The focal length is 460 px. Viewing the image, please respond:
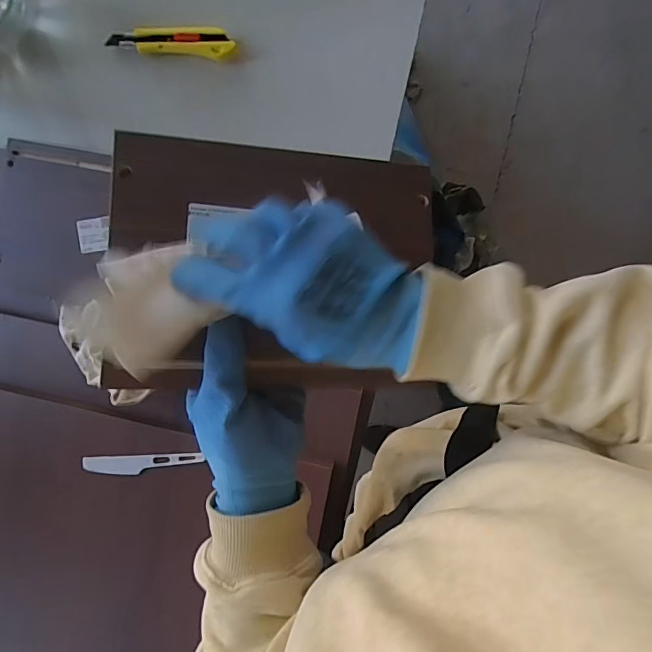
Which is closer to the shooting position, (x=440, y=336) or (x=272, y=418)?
(x=440, y=336)

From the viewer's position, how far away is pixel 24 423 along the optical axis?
577 mm

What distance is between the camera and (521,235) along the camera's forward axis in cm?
146.3

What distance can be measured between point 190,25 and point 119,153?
339 millimetres

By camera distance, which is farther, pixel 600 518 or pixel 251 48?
pixel 251 48

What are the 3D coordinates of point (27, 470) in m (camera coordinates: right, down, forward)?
(-0.384, 0.186, 0.588)

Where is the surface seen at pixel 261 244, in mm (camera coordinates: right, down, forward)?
(-36, -46, 261)

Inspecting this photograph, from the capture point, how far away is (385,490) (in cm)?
38.4

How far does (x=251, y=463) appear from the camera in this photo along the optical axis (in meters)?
0.310

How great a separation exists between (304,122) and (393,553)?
468mm

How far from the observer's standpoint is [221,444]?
12.01 inches

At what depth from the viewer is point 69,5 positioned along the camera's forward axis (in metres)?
0.613

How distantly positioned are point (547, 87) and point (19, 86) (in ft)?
4.323

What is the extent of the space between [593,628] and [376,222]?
0.971ft

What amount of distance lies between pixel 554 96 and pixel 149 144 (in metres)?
1.364

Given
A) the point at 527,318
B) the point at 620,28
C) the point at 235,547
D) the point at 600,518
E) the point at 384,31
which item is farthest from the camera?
the point at 620,28

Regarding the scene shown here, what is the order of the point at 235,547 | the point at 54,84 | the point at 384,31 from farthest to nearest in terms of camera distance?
the point at 54,84
the point at 384,31
the point at 235,547

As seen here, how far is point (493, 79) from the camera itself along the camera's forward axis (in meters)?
1.336

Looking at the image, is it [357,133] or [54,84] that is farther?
[54,84]

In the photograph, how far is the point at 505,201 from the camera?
1437 millimetres

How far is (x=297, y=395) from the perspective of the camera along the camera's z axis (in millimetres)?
363

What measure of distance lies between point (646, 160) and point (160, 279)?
1.561 m

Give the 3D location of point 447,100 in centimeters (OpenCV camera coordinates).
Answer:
(36.8, -68.2, 138.5)
